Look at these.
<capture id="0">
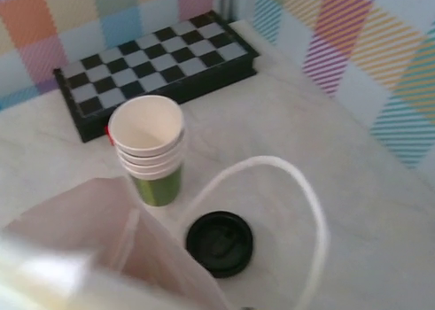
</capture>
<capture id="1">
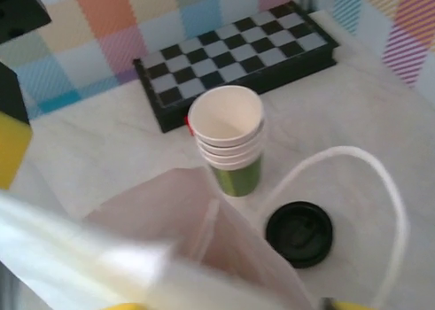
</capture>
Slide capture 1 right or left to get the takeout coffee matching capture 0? Left
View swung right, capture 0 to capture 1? No
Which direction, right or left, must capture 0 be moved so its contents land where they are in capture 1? Right
